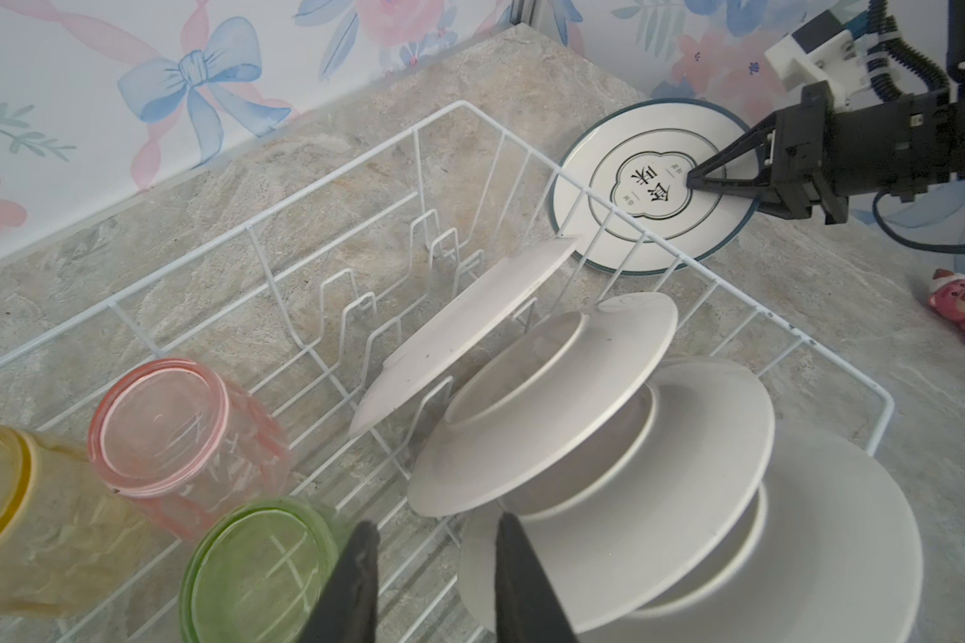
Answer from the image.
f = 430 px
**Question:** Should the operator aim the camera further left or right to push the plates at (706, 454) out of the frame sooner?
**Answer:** left

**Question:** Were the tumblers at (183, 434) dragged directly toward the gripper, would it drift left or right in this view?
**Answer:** right

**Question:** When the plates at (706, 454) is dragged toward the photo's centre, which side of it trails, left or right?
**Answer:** right

